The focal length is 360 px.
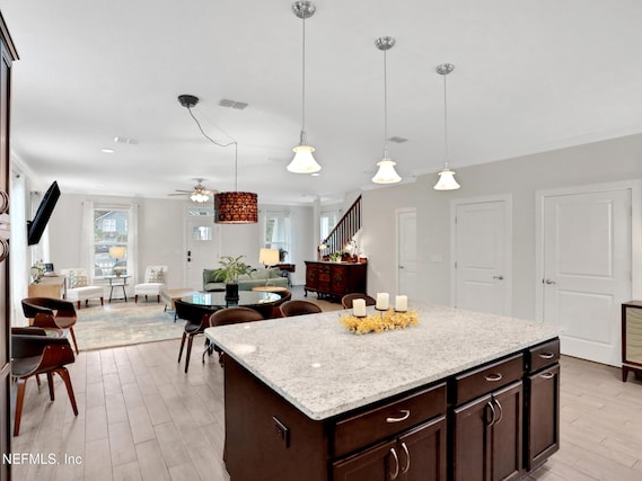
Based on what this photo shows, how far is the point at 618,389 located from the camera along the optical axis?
3.37 meters

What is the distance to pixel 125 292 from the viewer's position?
856cm

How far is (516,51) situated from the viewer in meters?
2.28

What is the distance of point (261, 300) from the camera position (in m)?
4.25

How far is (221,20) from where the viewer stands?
1935 mm

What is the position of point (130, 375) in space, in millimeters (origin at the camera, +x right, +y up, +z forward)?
(-1947, -1381, 3676)

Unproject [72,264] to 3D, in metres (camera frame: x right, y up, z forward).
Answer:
(-5.58, -0.53, 8.09)

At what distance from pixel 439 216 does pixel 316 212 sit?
13.3 feet

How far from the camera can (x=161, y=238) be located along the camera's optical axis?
356 inches

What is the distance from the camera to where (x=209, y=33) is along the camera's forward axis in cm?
205

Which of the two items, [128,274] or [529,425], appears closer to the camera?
[529,425]

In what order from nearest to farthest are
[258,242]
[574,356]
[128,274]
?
[574,356] < [128,274] < [258,242]

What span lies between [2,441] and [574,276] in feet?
16.6

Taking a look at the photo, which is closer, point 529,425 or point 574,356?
point 529,425

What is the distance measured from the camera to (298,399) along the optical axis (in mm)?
1218

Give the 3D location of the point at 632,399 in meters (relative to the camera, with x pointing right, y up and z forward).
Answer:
(2.70, -1.38, 3.16)

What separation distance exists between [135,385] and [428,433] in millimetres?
2994

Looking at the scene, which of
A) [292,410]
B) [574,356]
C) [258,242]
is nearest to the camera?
[292,410]

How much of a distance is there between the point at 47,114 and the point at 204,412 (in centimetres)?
304

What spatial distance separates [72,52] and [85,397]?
9.08 ft

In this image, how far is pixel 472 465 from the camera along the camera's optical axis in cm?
167

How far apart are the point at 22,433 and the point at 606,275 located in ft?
18.0

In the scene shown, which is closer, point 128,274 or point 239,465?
point 239,465
